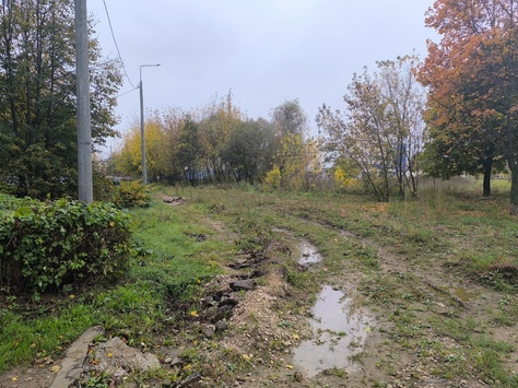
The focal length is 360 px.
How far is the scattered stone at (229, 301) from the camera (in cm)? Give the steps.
Edges: (218, 301), (238, 302)
True size ≈ 30.2 cm
Apparent size = sqrt((238 - 218)^2 + (302 - 301)^2) = 20 px
Distance = focal length * true size / apparent size = 360 * 30.2 / 20 = 543.6 cm
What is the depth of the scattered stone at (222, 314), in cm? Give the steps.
Edges: (212, 319), (232, 313)
True size ≈ 28.1 cm
Apparent size = sqrt((232 - 212)^2 + (319 - 313)^2) = 21 px
Distance = focal length * true size / apparent size = 360 * 28.1 / 21 = 481.7 cm
